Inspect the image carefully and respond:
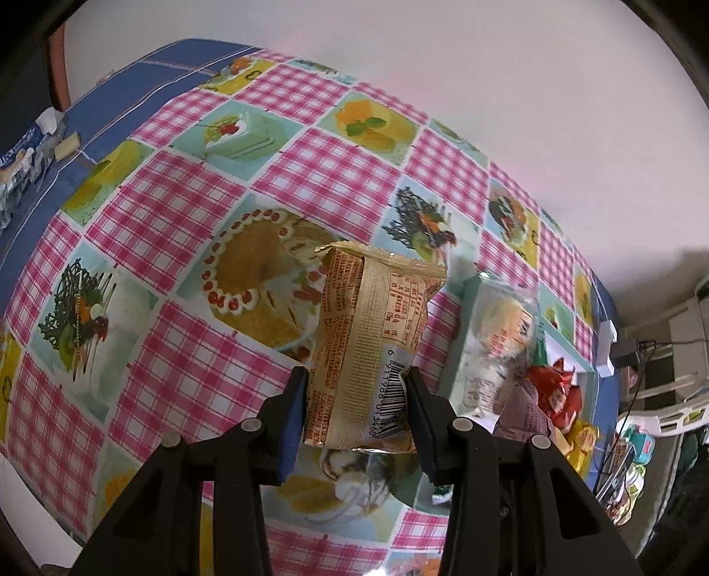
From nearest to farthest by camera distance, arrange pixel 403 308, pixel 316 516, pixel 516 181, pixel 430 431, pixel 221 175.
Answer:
pixel 430 431 → pixel 403 308 → pixel 316 516 → pixel 221 175 → pixel 516 181

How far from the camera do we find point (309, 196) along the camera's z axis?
0.795ft

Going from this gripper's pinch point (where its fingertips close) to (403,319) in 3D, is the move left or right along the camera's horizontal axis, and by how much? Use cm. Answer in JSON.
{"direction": "right", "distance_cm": 2.0}

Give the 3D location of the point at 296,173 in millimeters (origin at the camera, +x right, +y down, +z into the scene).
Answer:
(-57, -130, 246)

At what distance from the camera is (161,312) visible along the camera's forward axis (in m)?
0.17

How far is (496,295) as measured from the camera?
23.7 cm

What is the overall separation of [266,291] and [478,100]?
1.365ft

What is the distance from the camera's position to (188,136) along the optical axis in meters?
0.22

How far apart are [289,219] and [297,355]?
0.12 meters

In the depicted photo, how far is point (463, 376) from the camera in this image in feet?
0.71

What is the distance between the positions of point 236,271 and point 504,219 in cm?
35.5

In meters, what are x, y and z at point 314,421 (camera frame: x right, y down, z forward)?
(-0.015, 0.044, 0.096)

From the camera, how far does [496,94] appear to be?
0.28 m

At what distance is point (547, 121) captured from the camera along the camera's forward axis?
10.70 inches

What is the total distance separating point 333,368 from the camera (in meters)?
0.10

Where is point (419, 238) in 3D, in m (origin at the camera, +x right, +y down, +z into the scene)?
(0.068, -0.068, 0.271)

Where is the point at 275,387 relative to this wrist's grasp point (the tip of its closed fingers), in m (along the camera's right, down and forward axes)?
(-0.056, 0.025, 0.054)

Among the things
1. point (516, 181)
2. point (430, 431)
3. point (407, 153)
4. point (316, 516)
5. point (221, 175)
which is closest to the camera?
point (430, 431)

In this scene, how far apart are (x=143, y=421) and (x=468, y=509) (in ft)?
0.68

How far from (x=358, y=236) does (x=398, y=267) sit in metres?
0.14

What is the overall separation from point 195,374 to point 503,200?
0.44 metres

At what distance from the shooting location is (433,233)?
0.28m

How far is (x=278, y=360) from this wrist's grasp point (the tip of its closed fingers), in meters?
0.08

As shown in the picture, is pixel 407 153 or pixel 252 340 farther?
pixel 407 153

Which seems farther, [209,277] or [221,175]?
[221,175]

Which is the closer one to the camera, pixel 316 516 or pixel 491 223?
pixel 316 516

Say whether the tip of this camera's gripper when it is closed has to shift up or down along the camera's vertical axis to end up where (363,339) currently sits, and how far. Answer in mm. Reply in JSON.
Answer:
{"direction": "up", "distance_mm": 22}
